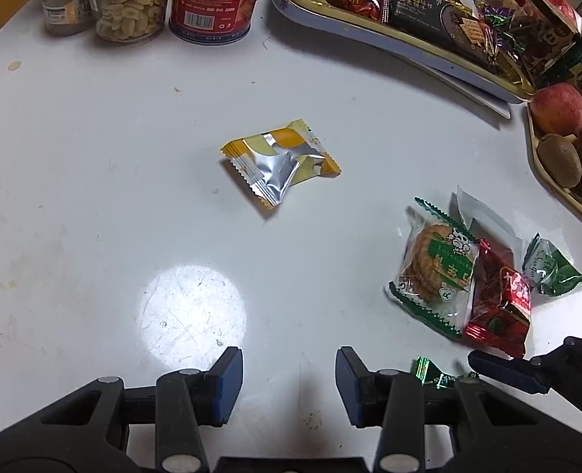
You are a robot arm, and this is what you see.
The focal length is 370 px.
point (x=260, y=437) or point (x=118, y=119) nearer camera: point (x=260, y=437)
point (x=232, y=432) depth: 0.179 m
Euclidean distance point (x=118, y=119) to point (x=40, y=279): 0.122 m
